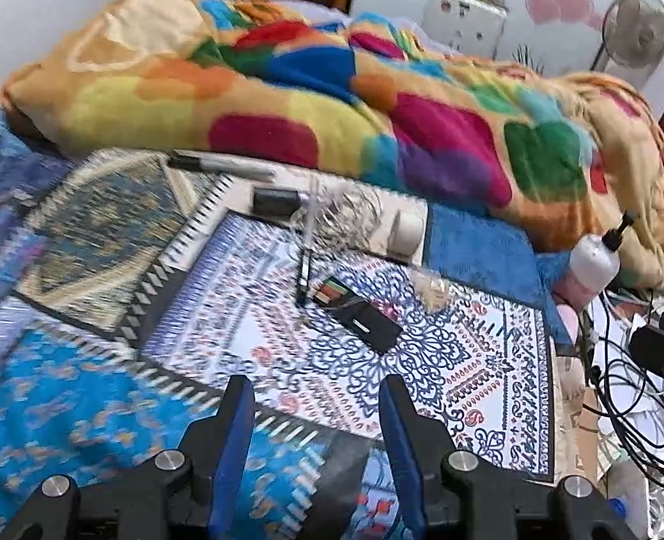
I want to know how far the spot at pixel (313, 258) is from the camera. I need it in centimetres. No need to be exact. Tell me briefly.
Answer:
About 34 cm.
I want to know how far the spot at pixel (221, 178) is from the camera. I need it in centimetres. No need to be exact. Tell me briefly.
Answer:
About 40 cm.
I want to know how far the spot at pixel (202, 264) is from the camera. I need it in centimetres. No need to be exact. Tell me briefly.
Answer:
About 32 cm.
